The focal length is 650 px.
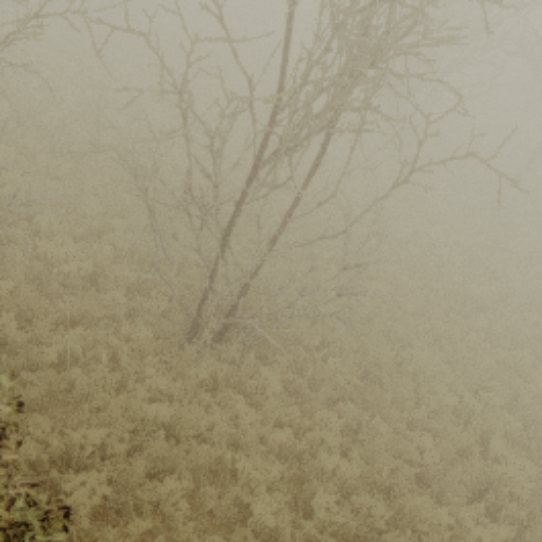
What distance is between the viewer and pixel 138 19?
31010mm

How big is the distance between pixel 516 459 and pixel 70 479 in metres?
7.70

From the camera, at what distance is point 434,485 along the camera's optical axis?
10685mm

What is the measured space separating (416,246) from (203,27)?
21363 mm

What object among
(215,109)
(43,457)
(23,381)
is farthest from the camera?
(215,109)

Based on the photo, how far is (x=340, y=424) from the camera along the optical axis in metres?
11.1

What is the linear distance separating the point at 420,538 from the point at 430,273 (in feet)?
30.5

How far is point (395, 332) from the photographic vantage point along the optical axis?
14.8 metres

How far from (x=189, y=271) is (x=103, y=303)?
260cm

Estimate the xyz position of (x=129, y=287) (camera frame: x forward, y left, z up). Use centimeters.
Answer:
(1249, 281, -33)

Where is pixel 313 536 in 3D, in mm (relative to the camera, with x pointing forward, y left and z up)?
(9242, -533, -3702)

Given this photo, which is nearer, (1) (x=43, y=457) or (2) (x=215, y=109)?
(1) (x=43, y=457)

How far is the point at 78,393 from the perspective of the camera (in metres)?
9.62

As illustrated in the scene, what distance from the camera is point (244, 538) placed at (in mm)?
8732

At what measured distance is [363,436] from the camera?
11154 millimetres

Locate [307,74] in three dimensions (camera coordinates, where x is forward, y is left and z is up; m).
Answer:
(9.09, -0.44, 2.66)

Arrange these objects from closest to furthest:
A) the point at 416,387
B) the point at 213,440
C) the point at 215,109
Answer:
the point at 213,440, the point at 416,387, the point at 215,109

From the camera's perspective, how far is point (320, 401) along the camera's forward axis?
38.5 ft

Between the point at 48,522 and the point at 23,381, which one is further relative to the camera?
the point at 23,381

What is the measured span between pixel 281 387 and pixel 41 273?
480 centimetres

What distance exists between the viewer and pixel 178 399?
1015 cm

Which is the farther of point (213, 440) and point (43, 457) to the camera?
point (213, 440)
